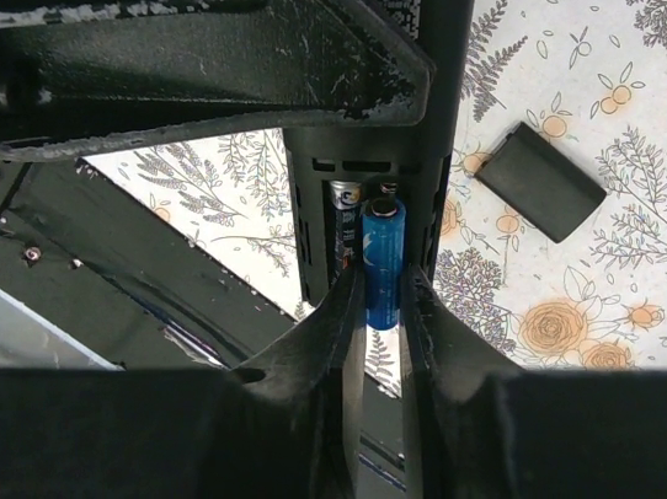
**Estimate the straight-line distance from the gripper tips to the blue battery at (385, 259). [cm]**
1.9 cm

